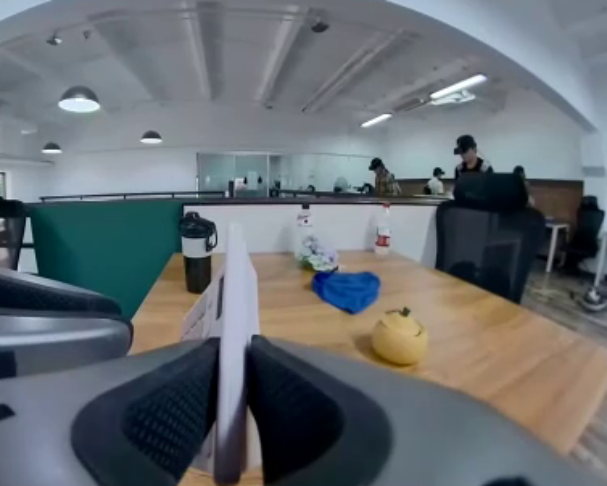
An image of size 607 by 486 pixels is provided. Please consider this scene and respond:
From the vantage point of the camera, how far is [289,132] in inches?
223.29

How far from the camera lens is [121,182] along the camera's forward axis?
456.1 cm

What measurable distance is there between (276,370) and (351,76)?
5209 millimetres

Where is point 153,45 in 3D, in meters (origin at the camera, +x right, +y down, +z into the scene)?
(-2.190, -3.173, 2.645)

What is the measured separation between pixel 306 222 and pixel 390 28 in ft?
11.641

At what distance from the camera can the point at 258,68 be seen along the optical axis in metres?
4.009

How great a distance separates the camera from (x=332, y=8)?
3.550 ft

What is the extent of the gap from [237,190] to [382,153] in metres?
3.901

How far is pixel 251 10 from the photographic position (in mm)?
2064

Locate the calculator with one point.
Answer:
[239,282]

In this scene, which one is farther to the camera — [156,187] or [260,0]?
[156,187]

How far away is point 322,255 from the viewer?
841 millimetres

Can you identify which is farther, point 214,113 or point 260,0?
point 214,113

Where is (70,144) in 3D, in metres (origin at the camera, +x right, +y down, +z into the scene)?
(-5.444, -2.362, 3.787)

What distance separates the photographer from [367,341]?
0.472 meters

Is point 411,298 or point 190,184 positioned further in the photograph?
point 190,184

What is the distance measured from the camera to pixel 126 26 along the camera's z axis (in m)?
2.028

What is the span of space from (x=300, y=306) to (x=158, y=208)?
70.7cm
